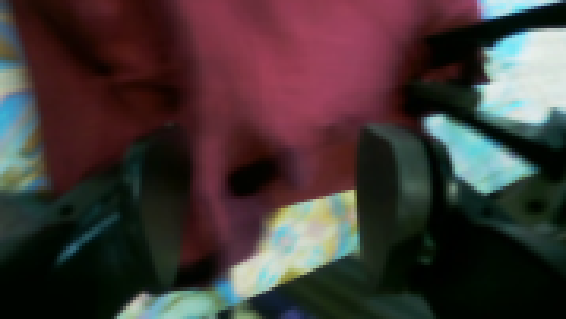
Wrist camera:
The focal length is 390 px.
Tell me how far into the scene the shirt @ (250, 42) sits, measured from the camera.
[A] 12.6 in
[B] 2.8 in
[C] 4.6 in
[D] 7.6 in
[D] 7.6 in
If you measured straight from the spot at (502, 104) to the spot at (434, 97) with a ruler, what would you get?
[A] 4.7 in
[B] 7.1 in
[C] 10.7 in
[A] 4.7 in
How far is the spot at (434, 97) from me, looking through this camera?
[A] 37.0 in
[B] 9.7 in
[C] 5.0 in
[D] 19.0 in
[B] 9.7 in
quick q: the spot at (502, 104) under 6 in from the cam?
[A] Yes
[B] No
[B] No
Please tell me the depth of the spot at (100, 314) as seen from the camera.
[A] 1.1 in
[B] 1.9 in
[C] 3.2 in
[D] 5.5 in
[C] 3.2 in
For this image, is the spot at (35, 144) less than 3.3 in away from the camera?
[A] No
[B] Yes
[A] No
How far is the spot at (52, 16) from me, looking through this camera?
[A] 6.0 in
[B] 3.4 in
[A] 6.0 in
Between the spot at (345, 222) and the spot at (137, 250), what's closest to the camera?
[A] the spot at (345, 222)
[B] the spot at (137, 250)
[B] the spot at (137, 250)
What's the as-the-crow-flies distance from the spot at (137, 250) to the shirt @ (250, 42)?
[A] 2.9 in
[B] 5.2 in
[B] 5.2 in
